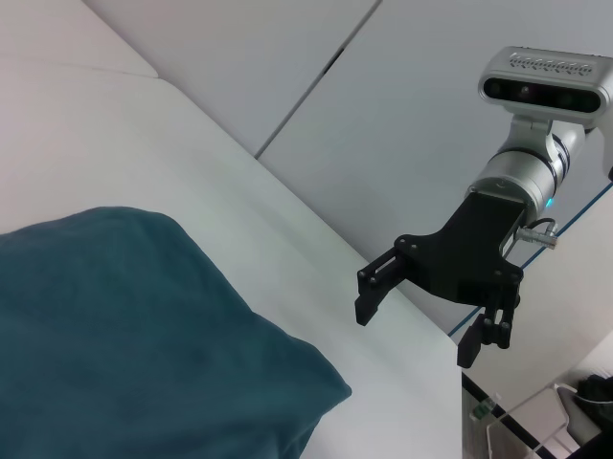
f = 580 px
Operator: Which is farther away in this picture, the surface at (250, 54) or the surface at (321, 267)?
Robot: the surface at (250, 54)
Operator: What's the range from the camera to the surface at (262, 195)? I need it in m.
Robot: ~0.742 m
Operator: What's nearer the camera in this picture, the surface at (475, 428) or the surface at (308, 244)?
Robot: the surface at (308, 244)
Operator: I'd like the distance from the camera to the surface at (578, 238). I need it in m.
Robot: ~2.195 m
Operator: Depth to the surface at (587, 310), please. I need it in m.
Robot: ~2.273 m
Operator: I'm wondering how far the surface at (250, 54) is from the surface at (578, 238). I need it in m.
Robot: ~1.780 m
Operator: How far does the surface at (308, 244) sit from the surface at (321, 267)? I need it in m.
Robot: ~0.045 m
